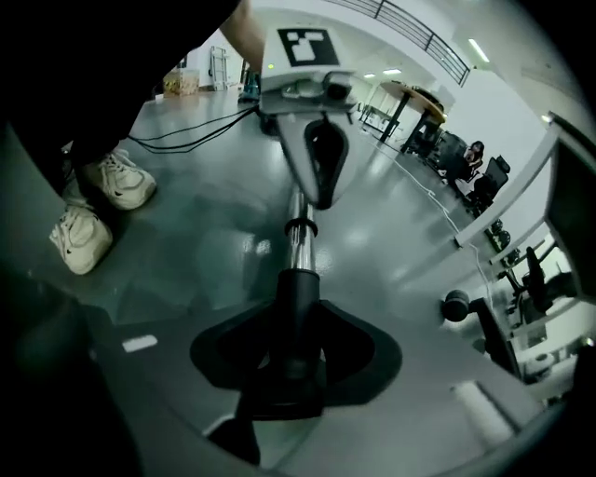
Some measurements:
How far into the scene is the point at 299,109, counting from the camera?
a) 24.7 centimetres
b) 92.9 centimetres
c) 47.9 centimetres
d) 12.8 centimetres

d

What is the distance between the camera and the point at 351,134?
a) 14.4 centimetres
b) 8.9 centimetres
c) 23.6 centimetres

a

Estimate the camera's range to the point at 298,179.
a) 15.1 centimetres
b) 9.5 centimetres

a

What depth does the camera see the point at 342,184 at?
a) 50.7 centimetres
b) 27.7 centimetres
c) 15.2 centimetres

c

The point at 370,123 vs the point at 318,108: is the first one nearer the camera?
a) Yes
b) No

b

